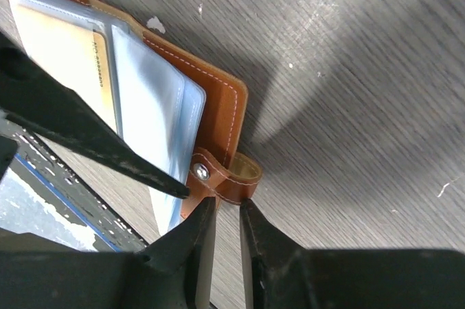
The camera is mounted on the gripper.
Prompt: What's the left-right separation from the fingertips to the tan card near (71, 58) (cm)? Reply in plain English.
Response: Measured sideways from the fingers, the position of the tan card near (71, 58) is 8.2 cm left.

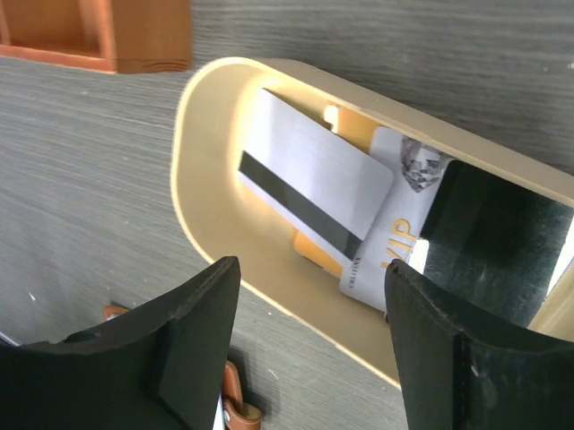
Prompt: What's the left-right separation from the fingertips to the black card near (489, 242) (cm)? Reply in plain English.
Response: Measured sideways from the fingers, the position of the black card near (489, 242) is 7.1 cm right.

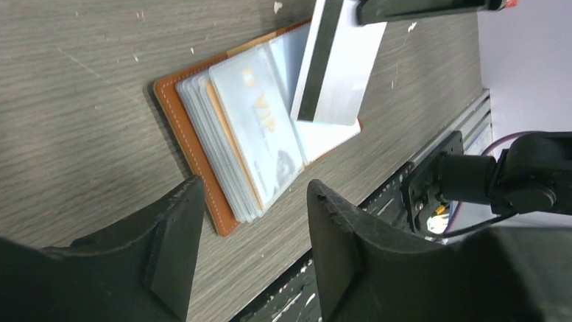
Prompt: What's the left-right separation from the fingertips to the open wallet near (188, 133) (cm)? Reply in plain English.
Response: Measured sideways from the fingers, the position of the open wallet near (188, 133) is 3.7 cm left.

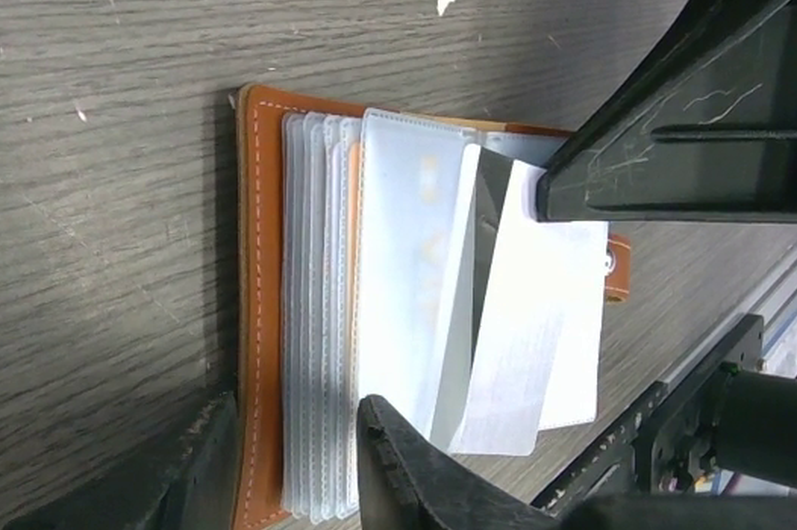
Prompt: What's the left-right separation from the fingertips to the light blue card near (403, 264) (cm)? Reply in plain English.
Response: Measured sideways from the fingers, the position of the light blue card near (403, 264) is 2.7 cm right.

